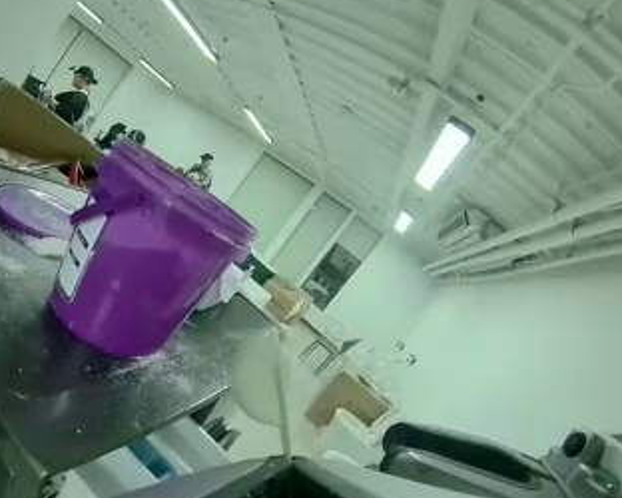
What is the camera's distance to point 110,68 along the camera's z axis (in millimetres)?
4110

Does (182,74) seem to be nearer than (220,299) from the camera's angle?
No

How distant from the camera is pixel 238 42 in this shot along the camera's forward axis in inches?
135.15

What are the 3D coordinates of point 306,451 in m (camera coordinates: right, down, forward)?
(-0.017, 1.663, 2.141)

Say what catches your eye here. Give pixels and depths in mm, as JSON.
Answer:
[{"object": "scoop", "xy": [282, 391], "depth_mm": 115}, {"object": "bucket", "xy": [140, 273], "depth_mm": 217}]

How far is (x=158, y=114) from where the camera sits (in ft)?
15.024

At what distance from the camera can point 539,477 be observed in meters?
0.122

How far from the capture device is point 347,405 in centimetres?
261.0

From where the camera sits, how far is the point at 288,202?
16.180ft

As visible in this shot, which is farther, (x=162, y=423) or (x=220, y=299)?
(x=220, y=299)

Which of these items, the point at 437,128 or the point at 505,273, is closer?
the point at 437,128

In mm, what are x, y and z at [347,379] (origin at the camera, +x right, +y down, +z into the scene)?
(369, 1231, 2687)

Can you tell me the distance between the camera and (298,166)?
4.957 meters

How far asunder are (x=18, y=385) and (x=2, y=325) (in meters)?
0.060

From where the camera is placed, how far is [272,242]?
15.969 ft

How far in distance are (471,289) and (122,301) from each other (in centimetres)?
434.7

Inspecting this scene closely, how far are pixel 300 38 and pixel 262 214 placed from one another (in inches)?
107.31

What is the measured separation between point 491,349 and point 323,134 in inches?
138.31
